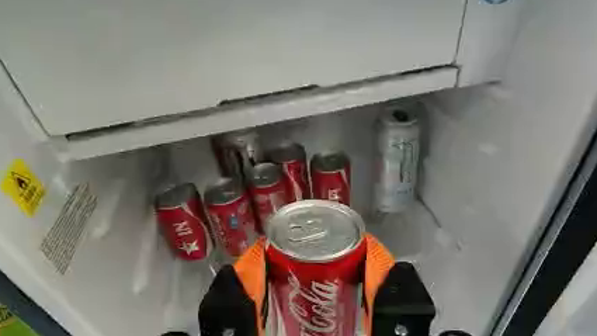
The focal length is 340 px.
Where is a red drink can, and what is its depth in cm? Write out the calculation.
Location: (332, 177)
Edges: (311, 178), (350, 178)
Span in pixels = 350 - 311 = 39 px
Real span: about 5.4 cm
Distance = focal length * real span / span in pixels = 340 * 5.4 / 39 = 47.1 cm
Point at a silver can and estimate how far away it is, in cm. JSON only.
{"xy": [398, 124], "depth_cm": 42.8}
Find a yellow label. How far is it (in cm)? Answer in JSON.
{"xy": [20, 184], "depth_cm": 22.4}
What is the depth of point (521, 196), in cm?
32.6
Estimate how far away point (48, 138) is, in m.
0.249
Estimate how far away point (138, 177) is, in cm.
42.0
